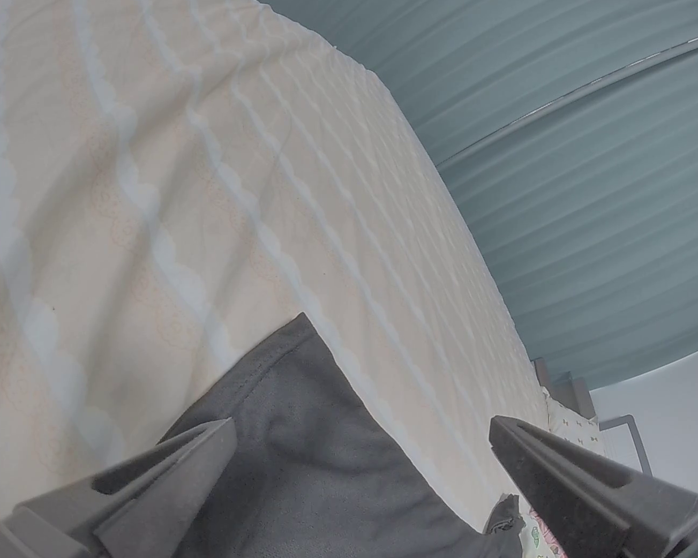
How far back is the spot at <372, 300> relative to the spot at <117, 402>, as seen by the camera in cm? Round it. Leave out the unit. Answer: 19
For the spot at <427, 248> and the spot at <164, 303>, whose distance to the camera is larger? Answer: spot at <427, 248>
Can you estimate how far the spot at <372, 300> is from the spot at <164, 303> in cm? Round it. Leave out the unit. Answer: 19
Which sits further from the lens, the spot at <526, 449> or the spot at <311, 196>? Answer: spot at <311, 196>
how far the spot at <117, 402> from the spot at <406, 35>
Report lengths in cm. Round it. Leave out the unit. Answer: 165
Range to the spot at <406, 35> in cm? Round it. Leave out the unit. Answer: 109
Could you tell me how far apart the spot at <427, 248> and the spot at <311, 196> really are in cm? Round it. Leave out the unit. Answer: 29
